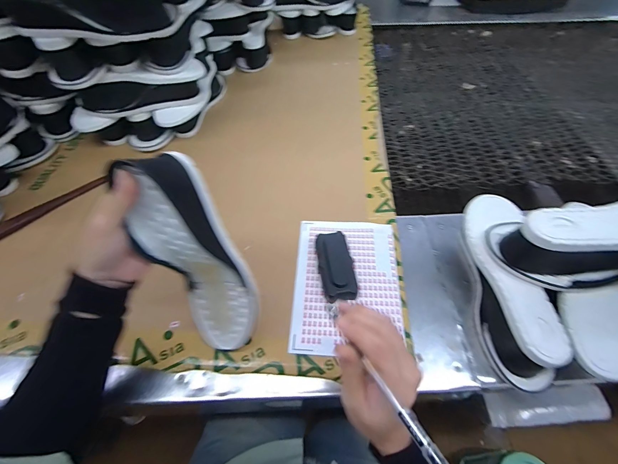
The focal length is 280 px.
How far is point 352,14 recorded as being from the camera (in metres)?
0.857

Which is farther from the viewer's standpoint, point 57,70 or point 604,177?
point 604,177

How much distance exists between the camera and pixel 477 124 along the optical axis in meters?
0.668

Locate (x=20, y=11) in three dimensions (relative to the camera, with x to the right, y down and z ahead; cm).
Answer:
(-45.0, -34.2, 44.4)

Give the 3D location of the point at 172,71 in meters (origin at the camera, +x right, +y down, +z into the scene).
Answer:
(-0.252, -0.296, 0.525)

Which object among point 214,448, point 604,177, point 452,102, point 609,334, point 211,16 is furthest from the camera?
point 452,102

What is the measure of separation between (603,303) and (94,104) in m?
0.865

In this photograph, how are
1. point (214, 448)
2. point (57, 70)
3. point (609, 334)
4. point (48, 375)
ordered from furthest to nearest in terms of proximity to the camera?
point (57, 70)
point (214, 448)
point (609, 334)
point (48, 375)

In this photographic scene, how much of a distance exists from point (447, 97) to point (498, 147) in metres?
0.203

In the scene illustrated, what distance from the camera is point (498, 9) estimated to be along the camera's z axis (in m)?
0.958

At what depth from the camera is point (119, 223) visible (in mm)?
255

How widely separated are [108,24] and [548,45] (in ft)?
3.941

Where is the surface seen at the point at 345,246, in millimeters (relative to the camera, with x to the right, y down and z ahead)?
(56, 22, 433)

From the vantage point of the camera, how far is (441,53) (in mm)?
860

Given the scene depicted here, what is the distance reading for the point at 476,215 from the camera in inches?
15.95

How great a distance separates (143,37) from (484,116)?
72.6 centimetres

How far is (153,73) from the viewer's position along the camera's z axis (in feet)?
1.728

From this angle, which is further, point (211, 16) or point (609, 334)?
point (211, 16)

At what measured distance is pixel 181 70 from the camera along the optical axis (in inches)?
20.84

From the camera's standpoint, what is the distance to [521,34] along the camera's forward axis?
3.034ft

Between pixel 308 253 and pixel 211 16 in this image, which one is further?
pixel 211 16

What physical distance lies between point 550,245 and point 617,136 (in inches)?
23.18

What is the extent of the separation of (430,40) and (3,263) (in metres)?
1.186
